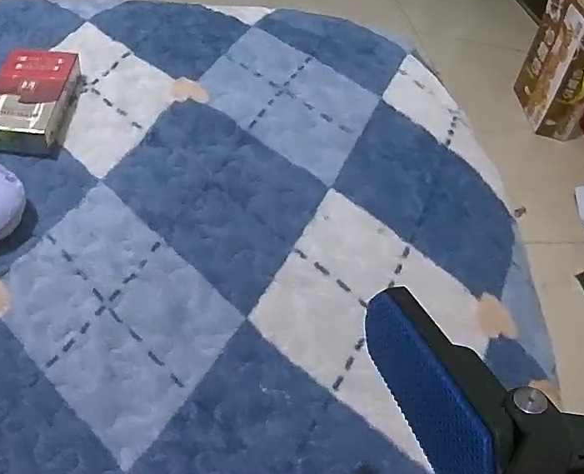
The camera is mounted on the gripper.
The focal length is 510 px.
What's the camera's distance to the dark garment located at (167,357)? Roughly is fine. dark garment not visible
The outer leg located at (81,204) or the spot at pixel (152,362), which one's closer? outer leg not found
